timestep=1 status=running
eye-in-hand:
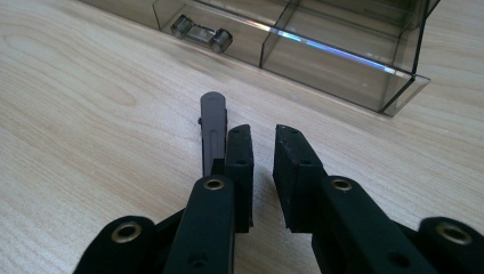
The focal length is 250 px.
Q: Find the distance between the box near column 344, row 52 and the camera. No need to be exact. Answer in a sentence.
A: From the lens, the box near column 344, row 52 is about 0.11 m away.
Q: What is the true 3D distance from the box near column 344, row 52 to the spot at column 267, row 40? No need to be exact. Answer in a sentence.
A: Going straight from the box near column 344, row 52 to the spot at column 267, row 40 covers 0.04 m.
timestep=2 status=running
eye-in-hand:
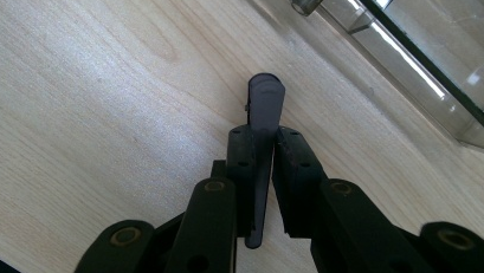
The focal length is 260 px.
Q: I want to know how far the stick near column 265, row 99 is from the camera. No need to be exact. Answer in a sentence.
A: The camera sees the stick near column 265, row 99 at a depth of 0.09 m.
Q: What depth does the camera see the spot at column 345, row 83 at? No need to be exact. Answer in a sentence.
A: The spot at column 345, row 83 lies at roughly 0.11 m from the camera.
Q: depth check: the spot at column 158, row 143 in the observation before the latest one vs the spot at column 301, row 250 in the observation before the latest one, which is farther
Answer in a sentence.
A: Of the pair the spot at column 158, row 143 in the observation before the latest one and the spot at column 301, row 250 in the observation before the latest one, the one farther out is the spot at column 158, row 143 in the observation before the latest one.
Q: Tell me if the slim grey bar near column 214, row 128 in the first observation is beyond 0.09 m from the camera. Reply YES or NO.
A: YES
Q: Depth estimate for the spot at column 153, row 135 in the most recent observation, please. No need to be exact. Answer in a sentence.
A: The z-distance from the camera to the spot at column 153, row 135 in the most recent observation is 0.12 m.
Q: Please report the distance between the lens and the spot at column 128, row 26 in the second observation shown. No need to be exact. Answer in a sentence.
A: The distance between the camera and the spot at column 128, row 26 in the second observation shown comes out to 0.11 m.
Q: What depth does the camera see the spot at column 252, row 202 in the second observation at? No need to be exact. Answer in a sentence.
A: The picture puts the spot at column 252, row 202 in the second observation at a depth of 0.08 m.
